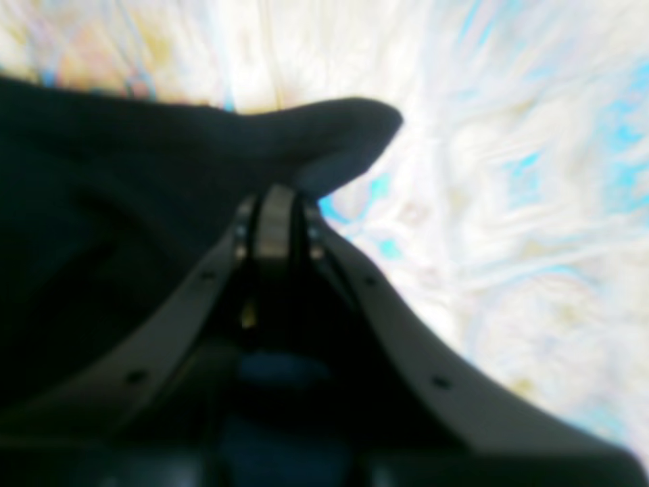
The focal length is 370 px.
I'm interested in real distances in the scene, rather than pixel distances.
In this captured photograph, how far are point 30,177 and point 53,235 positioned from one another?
0.087 ft

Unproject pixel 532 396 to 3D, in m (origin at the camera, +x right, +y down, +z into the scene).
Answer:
(0.115, 0.085, 0.218)

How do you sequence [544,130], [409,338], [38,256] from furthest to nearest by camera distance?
[544,130], [38,256], [409,338]

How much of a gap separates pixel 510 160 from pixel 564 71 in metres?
0.056

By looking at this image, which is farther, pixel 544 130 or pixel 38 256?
pixel 544 130

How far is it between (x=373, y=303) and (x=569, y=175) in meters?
0.189

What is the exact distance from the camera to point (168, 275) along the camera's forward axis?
0.517 ft

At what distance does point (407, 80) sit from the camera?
192 mm

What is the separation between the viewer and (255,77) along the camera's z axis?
177mm

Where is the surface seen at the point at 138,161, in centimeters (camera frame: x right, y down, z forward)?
(-8.3, -3.7, 15.7)

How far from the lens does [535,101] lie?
0.679 ft

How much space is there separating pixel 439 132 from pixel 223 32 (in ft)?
0.387

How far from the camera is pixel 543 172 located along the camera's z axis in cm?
21.0

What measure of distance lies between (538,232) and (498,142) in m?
0.053

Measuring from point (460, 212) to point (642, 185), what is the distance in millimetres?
108

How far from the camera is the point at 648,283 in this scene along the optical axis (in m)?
0.228

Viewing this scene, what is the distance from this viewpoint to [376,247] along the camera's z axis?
0.195 meters

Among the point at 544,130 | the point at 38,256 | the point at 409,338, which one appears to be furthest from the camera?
the point at 544,130

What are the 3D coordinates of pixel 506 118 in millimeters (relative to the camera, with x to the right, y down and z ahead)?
(94, -66, 204)

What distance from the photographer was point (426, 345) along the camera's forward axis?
68mm

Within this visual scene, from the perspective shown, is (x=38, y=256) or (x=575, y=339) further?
(x=575, y=339)

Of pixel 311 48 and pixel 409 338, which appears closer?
pixel 409 338

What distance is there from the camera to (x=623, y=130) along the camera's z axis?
21.8cm
